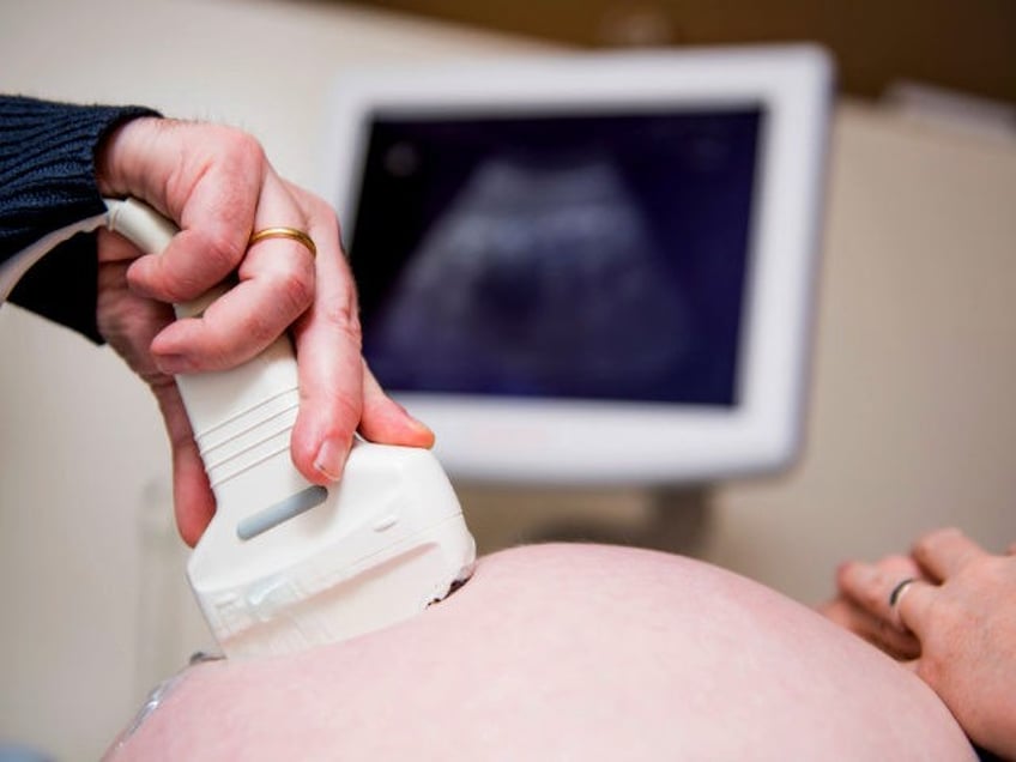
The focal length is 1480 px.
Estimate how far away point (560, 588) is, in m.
0.729
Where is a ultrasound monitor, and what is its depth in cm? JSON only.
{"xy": [591, 255], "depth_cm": 117.3}
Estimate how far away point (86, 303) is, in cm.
80.7
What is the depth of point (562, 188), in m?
1.190
